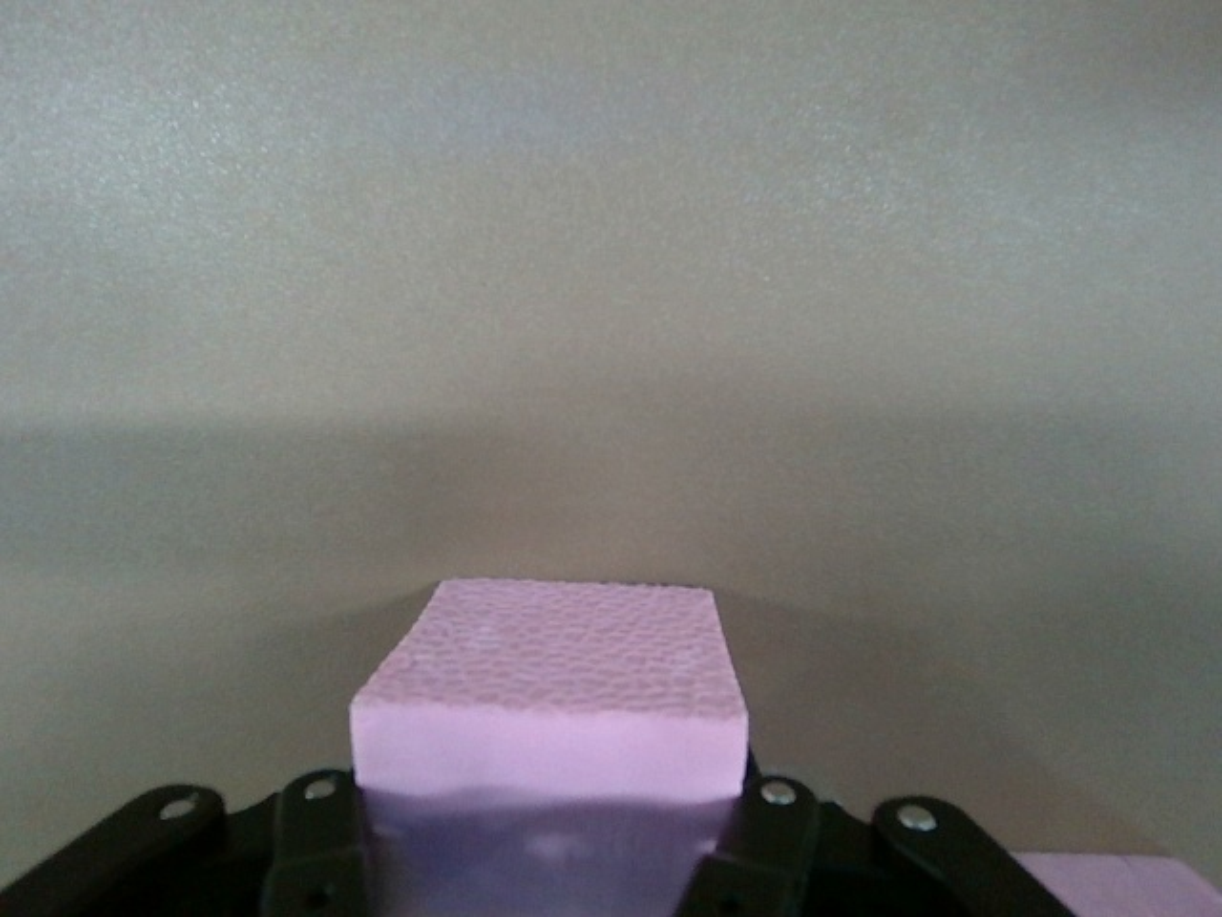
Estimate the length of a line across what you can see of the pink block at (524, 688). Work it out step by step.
Actual size ≈ 5.8 cm
Endpoints: (366, 684), (742, 695)
Size in the image = √((742 - 366)² + (695 - 684)²) = 376 px
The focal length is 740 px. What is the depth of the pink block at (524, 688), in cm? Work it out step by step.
Distance = focal length × actual size / size in the image = 740 × 5.8 / 376 = 11.4 cm
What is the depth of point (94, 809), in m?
0.171
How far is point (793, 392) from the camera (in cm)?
15.6
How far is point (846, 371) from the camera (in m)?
0.156
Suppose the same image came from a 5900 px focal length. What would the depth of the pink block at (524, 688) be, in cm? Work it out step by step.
Distance = focal length × actual size / size in the image = 5900 × 5.8 / 376 = 91.0 cm
